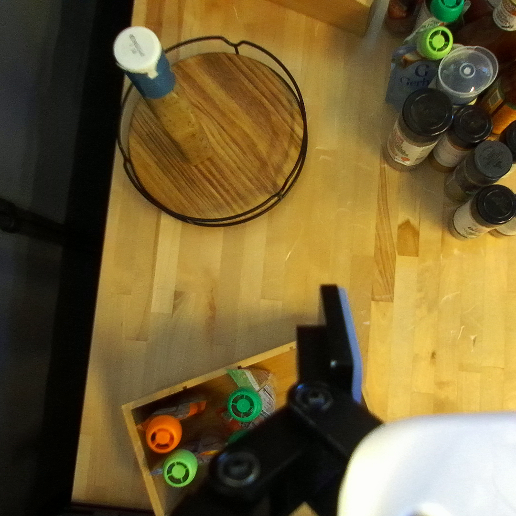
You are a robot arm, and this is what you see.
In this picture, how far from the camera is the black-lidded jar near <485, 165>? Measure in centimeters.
About 54.0 cm.
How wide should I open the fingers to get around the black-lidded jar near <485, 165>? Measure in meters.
About 0.039 m.
